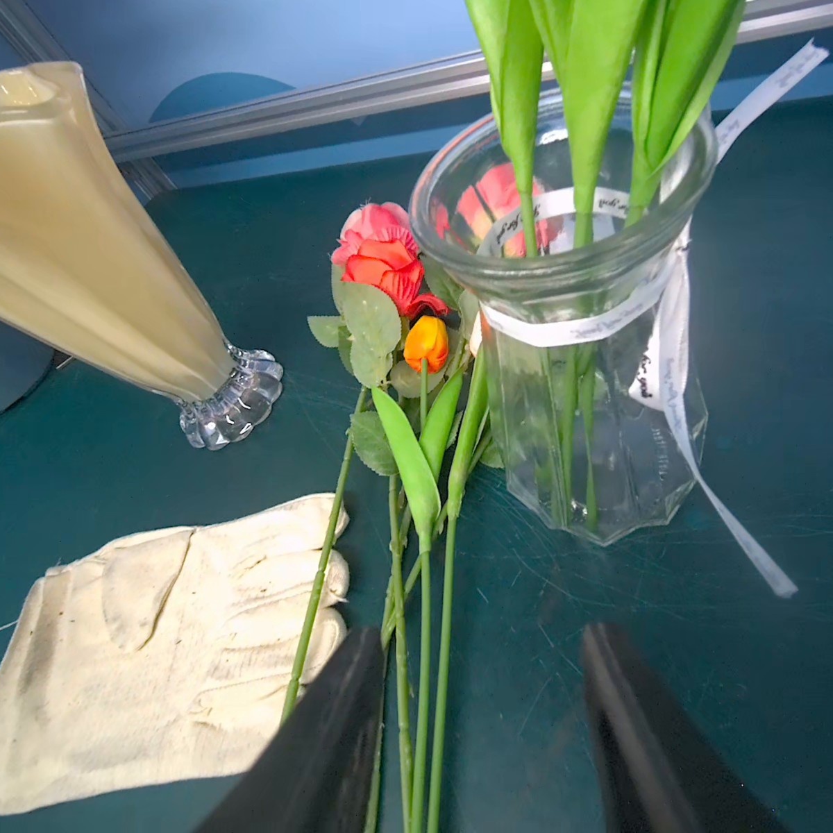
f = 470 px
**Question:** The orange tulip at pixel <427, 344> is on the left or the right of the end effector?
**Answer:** left

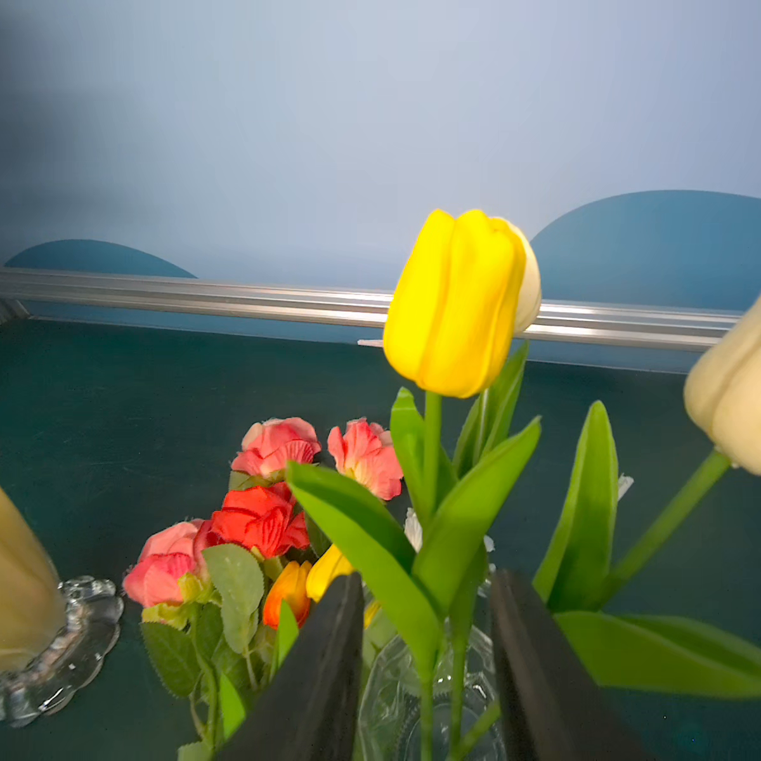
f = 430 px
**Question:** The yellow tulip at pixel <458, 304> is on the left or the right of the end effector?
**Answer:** right

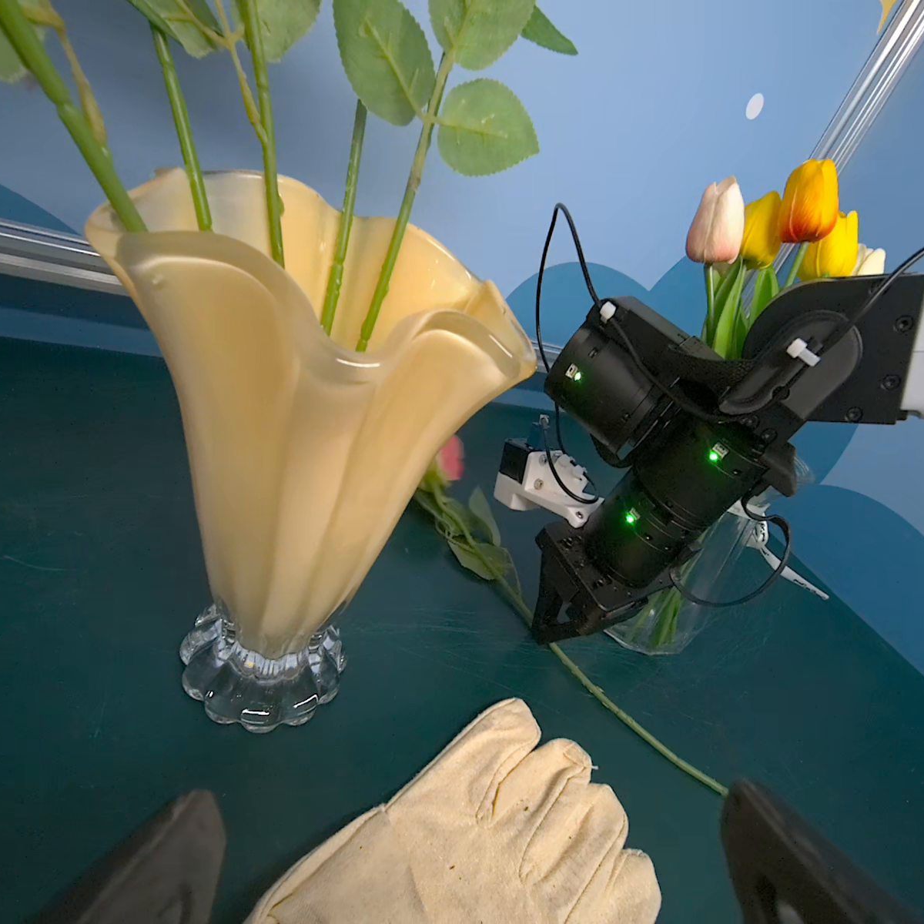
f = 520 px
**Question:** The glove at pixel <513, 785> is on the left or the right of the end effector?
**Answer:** right

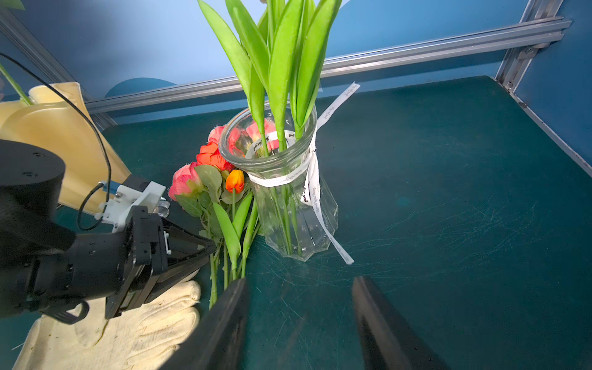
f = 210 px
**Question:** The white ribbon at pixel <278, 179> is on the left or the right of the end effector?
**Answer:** left

